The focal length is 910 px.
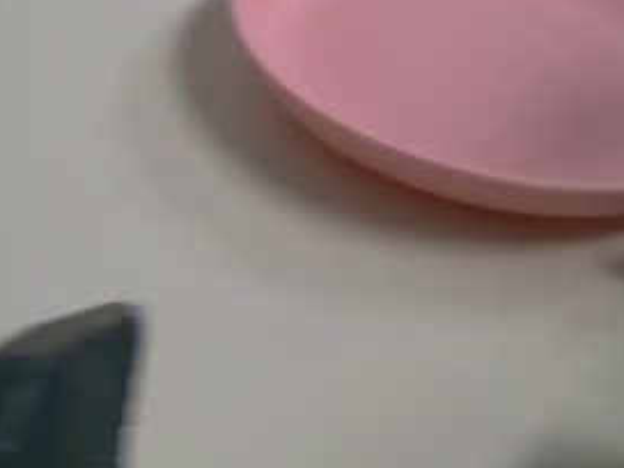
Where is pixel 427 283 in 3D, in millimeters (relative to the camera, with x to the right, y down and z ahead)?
(31, 13, 237)

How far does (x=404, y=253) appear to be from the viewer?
245 millimetres

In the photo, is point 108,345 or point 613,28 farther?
point 613,28

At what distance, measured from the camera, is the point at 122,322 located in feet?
0.323

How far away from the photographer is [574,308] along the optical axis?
0.767 ft

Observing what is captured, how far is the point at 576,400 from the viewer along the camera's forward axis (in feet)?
0.695

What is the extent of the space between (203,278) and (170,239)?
1.8cm

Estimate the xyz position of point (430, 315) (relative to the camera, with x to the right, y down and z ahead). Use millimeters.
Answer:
(30, 21, 229)

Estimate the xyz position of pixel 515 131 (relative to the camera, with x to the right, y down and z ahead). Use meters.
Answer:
(0.063, -0.031, 0.277)

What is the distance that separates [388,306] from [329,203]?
4.2 centimetres

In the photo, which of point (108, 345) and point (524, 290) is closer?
point (108, 345)

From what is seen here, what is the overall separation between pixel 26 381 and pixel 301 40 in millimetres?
242

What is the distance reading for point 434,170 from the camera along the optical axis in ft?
0.768

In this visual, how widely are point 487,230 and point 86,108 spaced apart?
0.431 feet

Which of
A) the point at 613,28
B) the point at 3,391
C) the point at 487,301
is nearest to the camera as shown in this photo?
the point at 3,391

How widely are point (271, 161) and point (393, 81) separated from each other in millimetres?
51

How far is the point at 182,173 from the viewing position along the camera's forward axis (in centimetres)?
26.7

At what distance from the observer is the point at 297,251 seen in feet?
0.800

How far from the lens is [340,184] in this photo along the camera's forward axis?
0.265 m

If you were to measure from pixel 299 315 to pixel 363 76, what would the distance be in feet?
0.323

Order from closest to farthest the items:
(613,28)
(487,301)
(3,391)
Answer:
1. (3,391)
2. (487,301)
3. (613,28)

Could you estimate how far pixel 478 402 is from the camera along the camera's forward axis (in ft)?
0.688

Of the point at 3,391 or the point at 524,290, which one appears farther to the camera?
the point at 524,290
